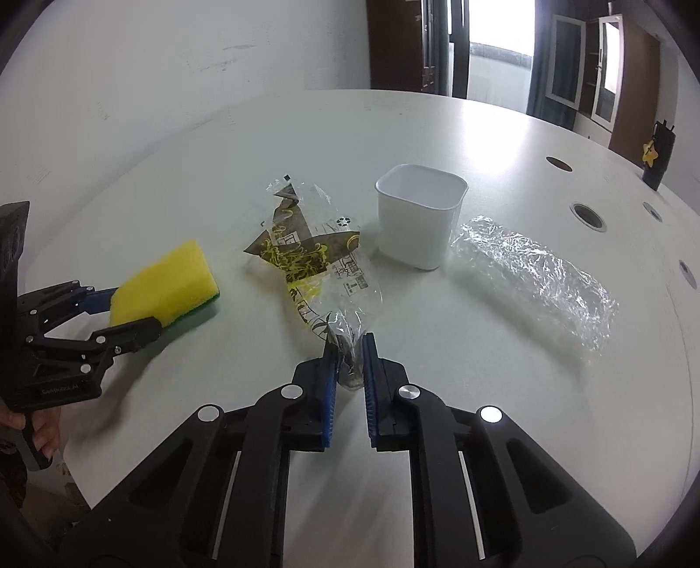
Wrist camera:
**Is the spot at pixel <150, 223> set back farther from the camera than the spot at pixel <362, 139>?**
no

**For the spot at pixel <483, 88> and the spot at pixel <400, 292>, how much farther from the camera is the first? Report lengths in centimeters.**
approx. 198 centimeters

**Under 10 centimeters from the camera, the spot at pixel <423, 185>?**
no

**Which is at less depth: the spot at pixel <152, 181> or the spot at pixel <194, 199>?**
the spot at pixel <194, 199>

